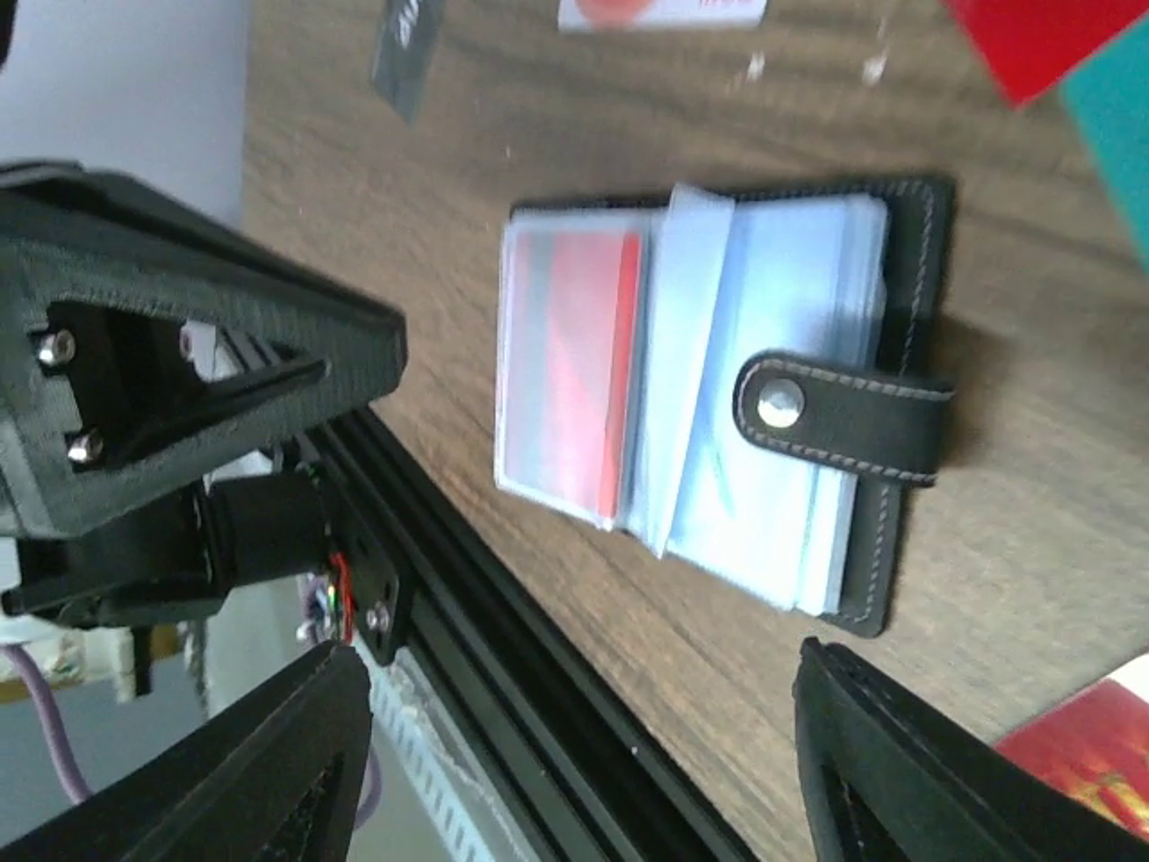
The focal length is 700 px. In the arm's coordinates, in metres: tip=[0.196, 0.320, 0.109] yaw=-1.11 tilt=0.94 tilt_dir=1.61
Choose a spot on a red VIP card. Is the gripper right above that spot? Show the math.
Red VIP card: at (571, 279)
Going straight down, the gripper lands at: (926, 558)
Error right in the image ≈ -0.103 m
Error up in the image ≈ 0.069 m
Image right, in the arm's axes = (cos(yaw), sin(yaw)) = (cos(-1.11), sin(-1.11)) = (0.445, -0.896)
Image up, in the arm's axes = (-sin(yaw), cos(yaw)) = (0.896, 0.445)
Move = error right · image right + error up · image up = -0.103 · (0.445, -0.896) + 0.069 · (0.896, 0.445) = (0.016, 0.123) m
New position = tip + move = (0.196, 0.320) + (0.016, 0.123) = (0.212, 0.443) m
Length of the move = √(0.016² + 0.123²) = 0.124 m
Lined up (within 0.02 m)? 0.124 ≥ 0.02, so no
